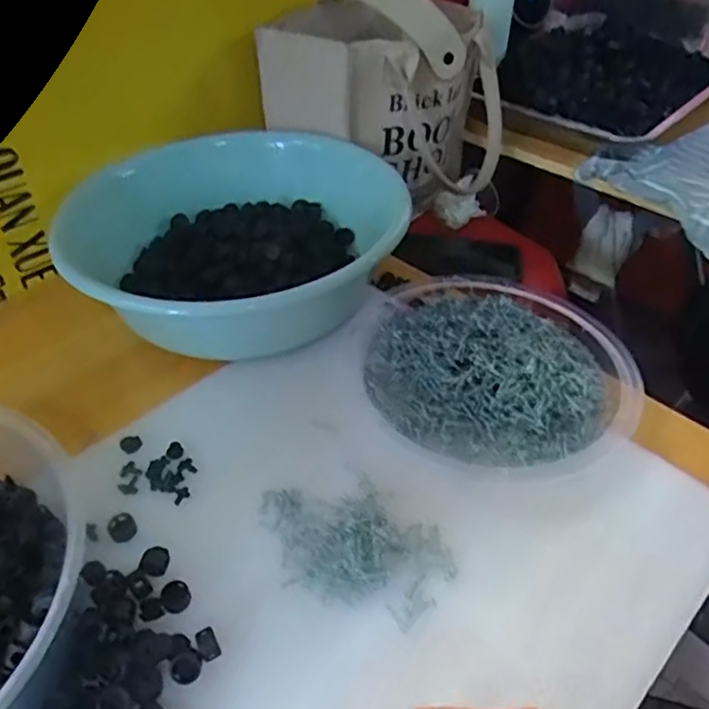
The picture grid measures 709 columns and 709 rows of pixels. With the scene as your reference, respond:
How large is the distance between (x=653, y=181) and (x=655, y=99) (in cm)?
19.0

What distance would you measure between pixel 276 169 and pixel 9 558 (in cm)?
45.3

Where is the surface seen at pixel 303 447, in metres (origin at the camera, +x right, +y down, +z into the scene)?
(-0.039, 0.072, 0.499)

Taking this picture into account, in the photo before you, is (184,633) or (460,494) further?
(460,494)

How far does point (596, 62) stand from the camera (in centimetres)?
79.8

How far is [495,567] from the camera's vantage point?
1.418 feet

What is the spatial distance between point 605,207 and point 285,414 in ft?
1.947

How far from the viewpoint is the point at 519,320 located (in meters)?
0.552

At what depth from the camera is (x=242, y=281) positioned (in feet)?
1.940

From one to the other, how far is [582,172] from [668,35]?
1.114ft

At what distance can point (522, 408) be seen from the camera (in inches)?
19.56

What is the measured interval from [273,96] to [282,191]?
0.104 m

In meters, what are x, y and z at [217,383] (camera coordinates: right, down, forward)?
(-0.114, 0.024, 0.540)

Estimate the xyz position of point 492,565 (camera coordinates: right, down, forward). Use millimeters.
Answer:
(92, 141, 433)

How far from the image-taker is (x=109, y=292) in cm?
49.4

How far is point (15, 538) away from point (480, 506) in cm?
30.5

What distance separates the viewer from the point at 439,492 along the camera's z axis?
1.519 ft

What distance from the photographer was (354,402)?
1.718 feet

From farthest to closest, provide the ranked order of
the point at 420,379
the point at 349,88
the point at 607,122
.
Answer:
the point at 607,122 > the point at 349,88 > the point at 420,379

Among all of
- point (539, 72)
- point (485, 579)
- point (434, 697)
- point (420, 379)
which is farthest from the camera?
point (539, 72)

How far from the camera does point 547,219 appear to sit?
3.176 ft

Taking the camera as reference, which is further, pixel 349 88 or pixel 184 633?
pixel 349 88

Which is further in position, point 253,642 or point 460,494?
point 460,494
